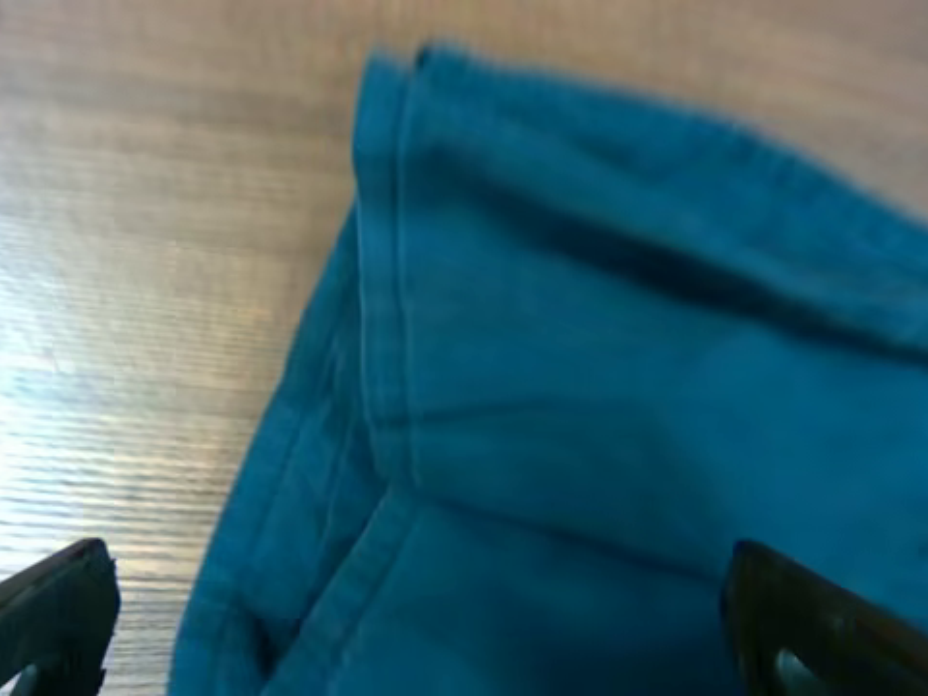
Q1. How much more must the gripper move forward for its fingers to be level with the blue cloth at (652, 356)? A rough figure will do.
A1. 4 inches

Q2. How far left or right of the fingertips is the blue cloth at (652, 356)? A rough figure will do.
A2. right 3 inches

